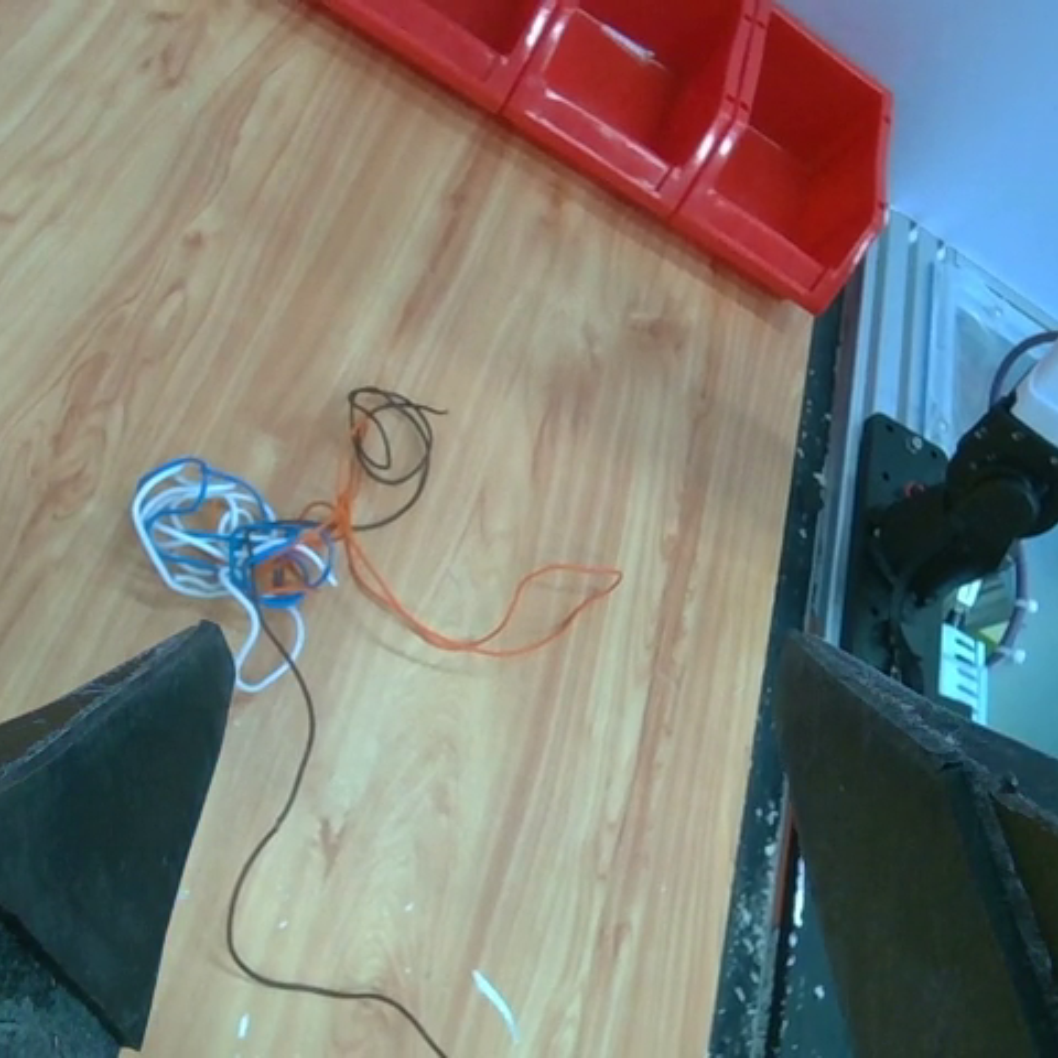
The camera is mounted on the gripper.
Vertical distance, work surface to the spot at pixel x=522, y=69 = 4.9 cm.
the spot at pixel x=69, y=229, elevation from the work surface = 0.0 cm.
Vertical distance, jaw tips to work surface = 27.6 cm.
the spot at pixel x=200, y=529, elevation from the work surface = 1.9 cm.
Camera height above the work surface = 40.8 cm.
